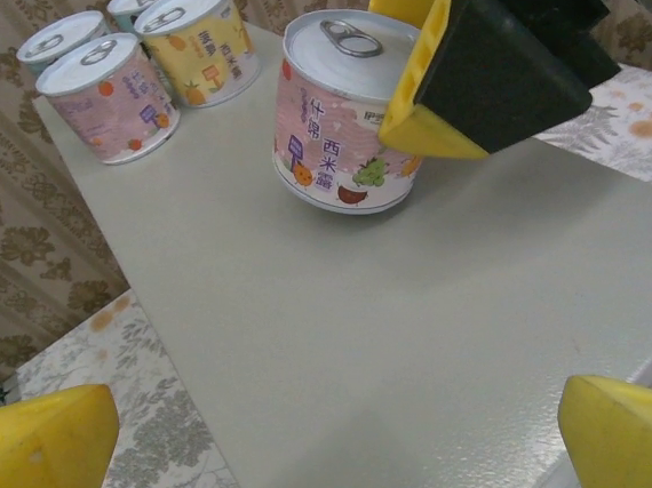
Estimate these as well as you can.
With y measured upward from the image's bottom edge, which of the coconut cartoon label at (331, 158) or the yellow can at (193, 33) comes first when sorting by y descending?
the yellow can
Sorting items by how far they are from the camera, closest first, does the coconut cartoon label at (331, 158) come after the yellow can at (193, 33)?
no
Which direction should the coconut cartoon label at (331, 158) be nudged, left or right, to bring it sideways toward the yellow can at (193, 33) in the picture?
left
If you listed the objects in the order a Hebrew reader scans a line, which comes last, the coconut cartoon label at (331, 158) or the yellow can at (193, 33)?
the yellow can
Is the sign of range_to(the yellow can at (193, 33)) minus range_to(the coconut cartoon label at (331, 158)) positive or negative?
positive
